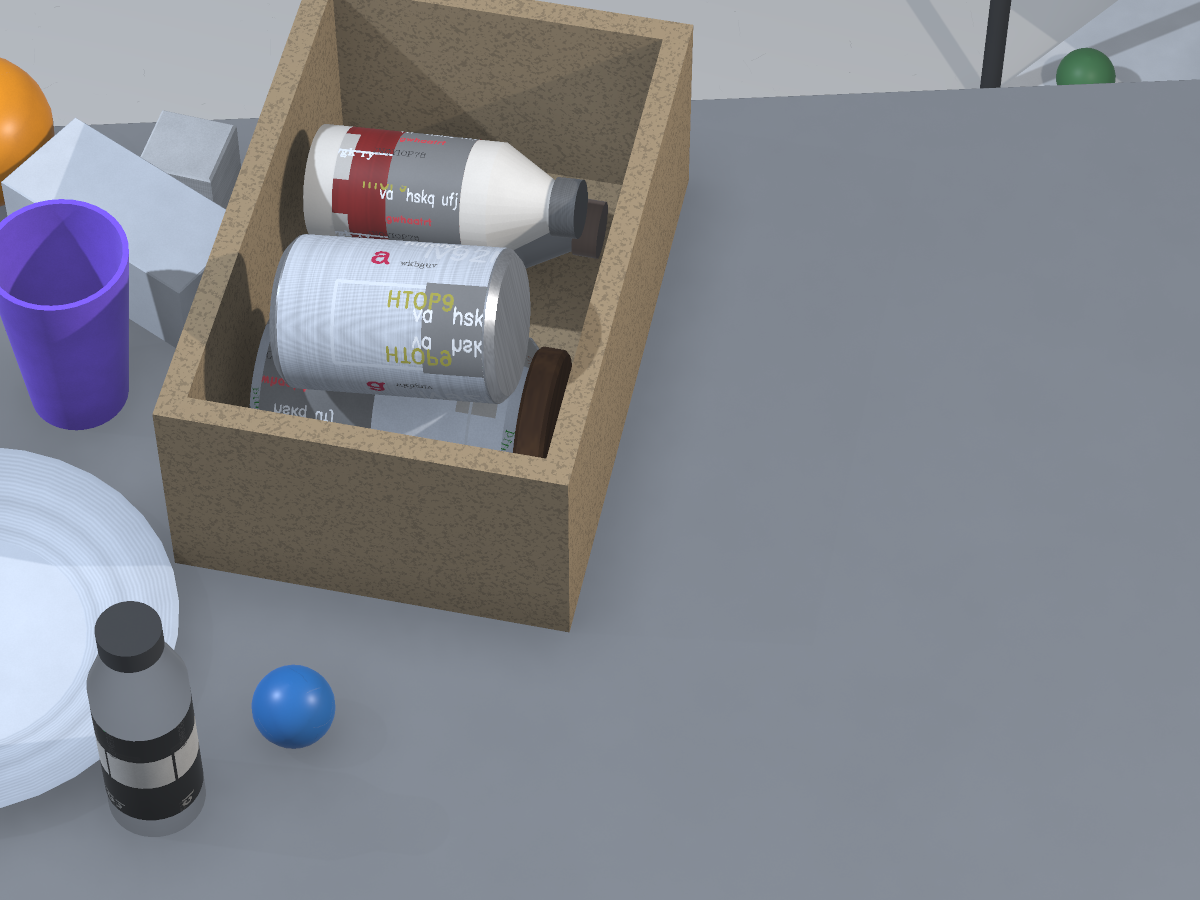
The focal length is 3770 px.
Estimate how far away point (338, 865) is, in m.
1.760
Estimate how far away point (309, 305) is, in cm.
176.9
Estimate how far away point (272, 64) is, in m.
3.313
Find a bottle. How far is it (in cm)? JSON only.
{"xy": [434, 190], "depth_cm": 187.6}
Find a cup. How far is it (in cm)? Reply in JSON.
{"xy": [67, 309], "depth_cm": 182.3}
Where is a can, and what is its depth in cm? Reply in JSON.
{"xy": [400, 318], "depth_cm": 175.9}
